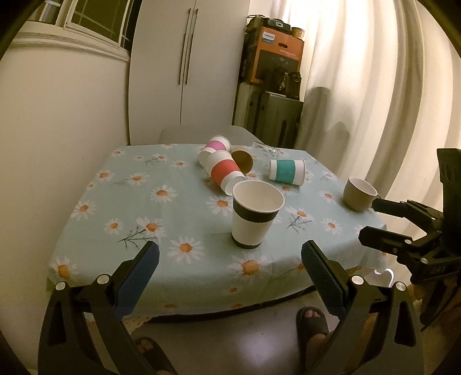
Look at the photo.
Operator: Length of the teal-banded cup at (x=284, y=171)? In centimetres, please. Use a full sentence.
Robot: Measured end to end, the teal-banded cup at (x=284, y=171) is approximately 9.3 cm.
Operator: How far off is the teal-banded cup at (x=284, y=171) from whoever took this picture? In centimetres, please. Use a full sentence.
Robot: The camera sees the teal-banded cup at (x=284, y=171) at a depth of 43.8 cm.
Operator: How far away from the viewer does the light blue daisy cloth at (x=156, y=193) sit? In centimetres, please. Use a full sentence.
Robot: The distance between the camera and the light blue daisy cloth at (x=156, y=193) comes out to 36.2 cm.
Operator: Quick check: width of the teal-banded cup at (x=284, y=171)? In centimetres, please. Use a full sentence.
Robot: The real width of the teal-banded cup at (x=284, y=171) is roughly 6.1 cm.
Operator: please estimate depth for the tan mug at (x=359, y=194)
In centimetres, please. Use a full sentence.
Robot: In camera coordinates, the tan mug at (x=359, y=194) has a depth of 37.5 cm.
